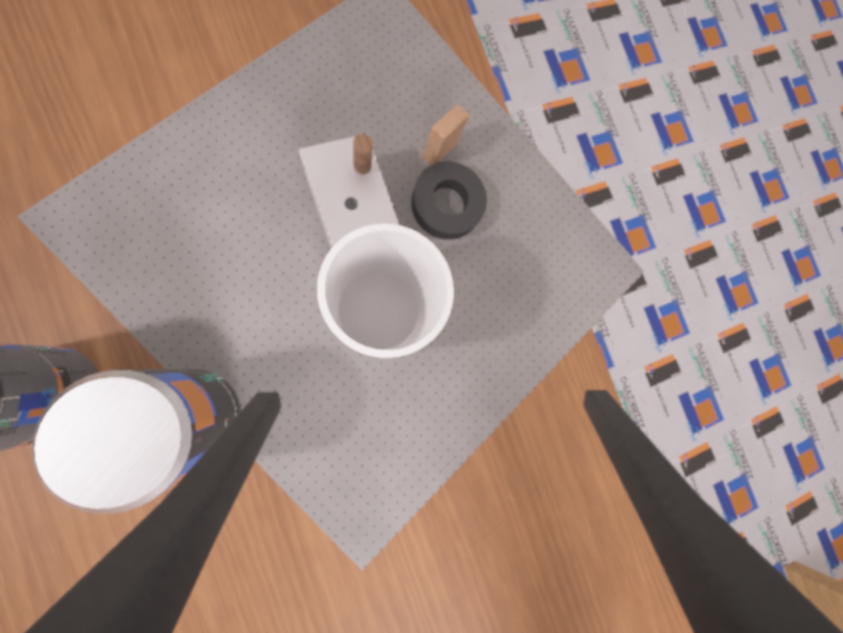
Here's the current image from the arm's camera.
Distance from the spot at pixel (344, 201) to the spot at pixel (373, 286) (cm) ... 8
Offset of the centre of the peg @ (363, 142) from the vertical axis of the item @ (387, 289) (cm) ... 11
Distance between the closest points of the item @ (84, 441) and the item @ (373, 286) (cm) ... 9
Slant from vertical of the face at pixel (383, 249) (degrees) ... 2
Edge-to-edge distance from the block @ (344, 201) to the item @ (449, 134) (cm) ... 5
